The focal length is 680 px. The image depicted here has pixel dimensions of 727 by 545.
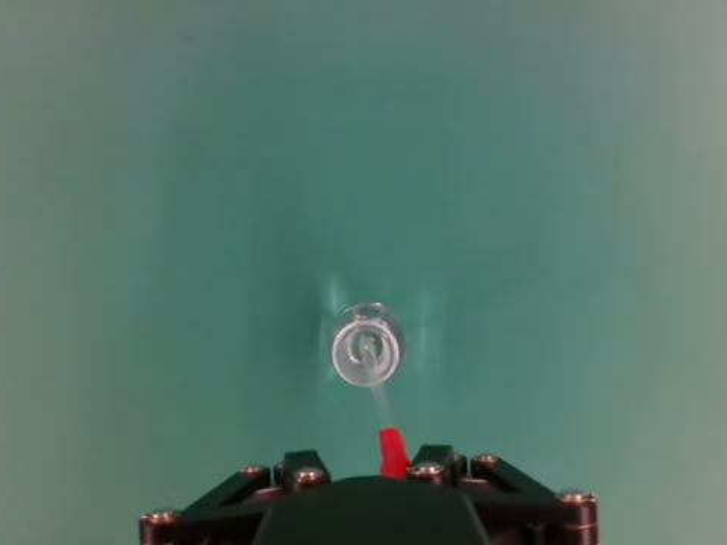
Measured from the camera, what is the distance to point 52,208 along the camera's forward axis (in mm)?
452

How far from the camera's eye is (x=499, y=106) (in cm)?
44.2

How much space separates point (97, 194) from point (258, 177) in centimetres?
10.5

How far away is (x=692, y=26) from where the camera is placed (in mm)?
436

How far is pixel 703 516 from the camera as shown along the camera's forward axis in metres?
0.446

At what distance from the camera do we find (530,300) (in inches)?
17.52

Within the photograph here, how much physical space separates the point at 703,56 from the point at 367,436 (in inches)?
12.88

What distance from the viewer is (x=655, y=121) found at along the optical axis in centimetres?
43.9

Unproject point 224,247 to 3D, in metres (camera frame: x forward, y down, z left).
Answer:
(0.450, -0.016, 0.091)

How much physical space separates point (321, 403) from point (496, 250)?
0.153 meters

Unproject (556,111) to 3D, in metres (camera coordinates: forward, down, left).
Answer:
(0.441, -0.104, -0.124)

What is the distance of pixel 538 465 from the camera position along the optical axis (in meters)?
0.449

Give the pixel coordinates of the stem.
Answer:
(377,392)

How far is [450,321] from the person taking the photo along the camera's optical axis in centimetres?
44.7

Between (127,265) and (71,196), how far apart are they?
0.189ft
